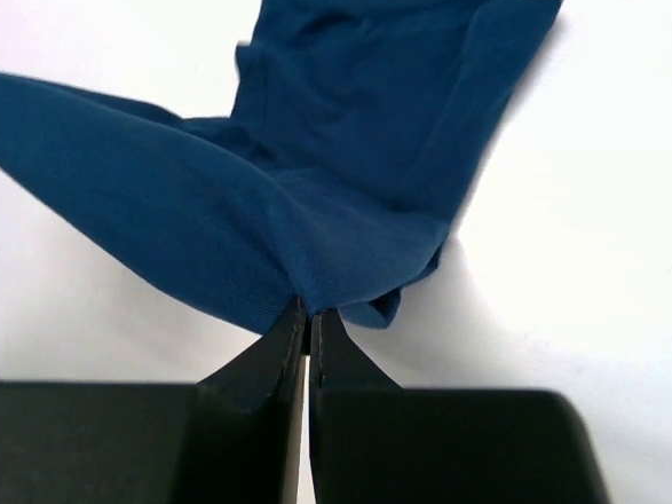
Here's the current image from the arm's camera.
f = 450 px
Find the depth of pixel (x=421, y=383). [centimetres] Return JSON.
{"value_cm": 31.5}
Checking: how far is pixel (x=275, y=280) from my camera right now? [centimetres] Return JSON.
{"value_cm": 16.1}
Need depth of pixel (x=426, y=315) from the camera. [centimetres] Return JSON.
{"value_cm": 31.8}
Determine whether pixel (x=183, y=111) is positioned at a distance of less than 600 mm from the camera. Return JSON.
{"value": true}
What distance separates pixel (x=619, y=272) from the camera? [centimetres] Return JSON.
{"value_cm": 27.4}
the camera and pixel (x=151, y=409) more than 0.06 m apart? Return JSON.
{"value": false}
